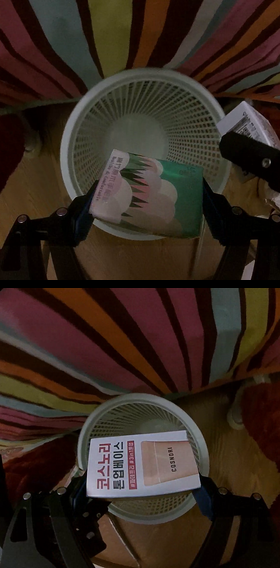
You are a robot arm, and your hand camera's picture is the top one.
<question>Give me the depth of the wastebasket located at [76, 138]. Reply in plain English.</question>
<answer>Judging by eye, the wastebasket located at [76, 138] is 0.180 m from the camera.</answer>
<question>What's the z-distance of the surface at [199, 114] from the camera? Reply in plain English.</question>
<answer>The depth at the surface at [199, 114] is 0.230 m.</answer>
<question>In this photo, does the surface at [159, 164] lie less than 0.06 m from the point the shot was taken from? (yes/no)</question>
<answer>no</answer>
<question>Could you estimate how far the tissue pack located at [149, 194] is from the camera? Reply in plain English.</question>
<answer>The tissue pack located at [149, 194] appears at a camera distance of 0.083 m.</answer>
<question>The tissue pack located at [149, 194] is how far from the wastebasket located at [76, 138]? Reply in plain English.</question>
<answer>The segment joining the wastebasket located at [76, 138] and the tissue pack located at [149, 194] has a length of 0.134 m.</answer>
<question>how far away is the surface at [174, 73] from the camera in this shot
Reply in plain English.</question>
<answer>The surface at [174, 73] lies at roughly 0.175 m from the camera.</answer>
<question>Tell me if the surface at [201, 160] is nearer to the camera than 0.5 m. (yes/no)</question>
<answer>yes</answer>
